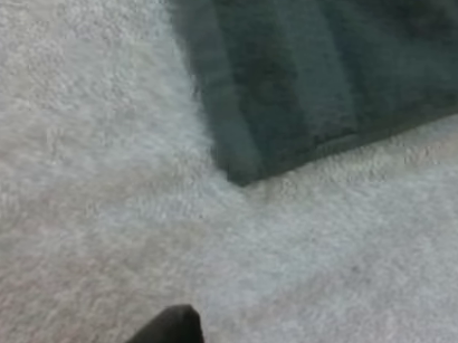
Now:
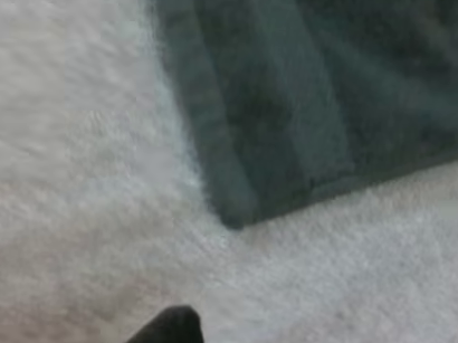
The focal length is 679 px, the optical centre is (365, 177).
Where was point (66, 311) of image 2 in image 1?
[95, 261]
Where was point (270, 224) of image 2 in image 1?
[284, 179]
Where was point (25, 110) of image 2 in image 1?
[47, 70]
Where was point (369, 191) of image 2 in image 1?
[380, 148]
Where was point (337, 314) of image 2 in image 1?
[353, 267]
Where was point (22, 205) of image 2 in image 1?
[47, 161]
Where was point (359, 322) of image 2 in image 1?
[374, 274]
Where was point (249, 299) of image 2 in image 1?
[267, 252]
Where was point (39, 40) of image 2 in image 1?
[58, 4]
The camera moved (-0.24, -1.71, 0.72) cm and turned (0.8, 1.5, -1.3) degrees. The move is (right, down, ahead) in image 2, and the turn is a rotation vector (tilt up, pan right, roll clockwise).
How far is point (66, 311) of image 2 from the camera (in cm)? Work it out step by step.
Same point in image 1: (95, 261)
Lens distortion: small
Without the rotation = (95, 261) rotated by (-0.8, -1.5, 1.3) degrees = (72, 265)
Disparity in y = 265 - 311 = -46 px
Pixels from centre = 265 - 177 = 88 px
Depth = (focal length · move down - pixels from centre · move ahead) / disparity = (679 · (-1.71) - 88 · 0.72) / (-46) = (-1161.09 - 63.36) / (-46) = -1224.45 / (-46) = 26.6 cm
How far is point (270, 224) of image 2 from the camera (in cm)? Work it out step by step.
Same point in image 1: (284, 179)
Lens distortion: small
Without the rotation = (284, 179) rotated by (-0.8, -1.5, 1.3) degrees = (266, 186)
Disparity in y = 186 - 224 = -38 px
Pixels from centre = 186 - 177 = 9 px
Depth = (focal length · move down - pixels from centre · move ahead) / disparity = (679 · (-1.71) - 9 · 0.72) / (-38) = (-1161.09 - 6.48) / (-38) = -1167.57 / (-38) = 30.7 cm
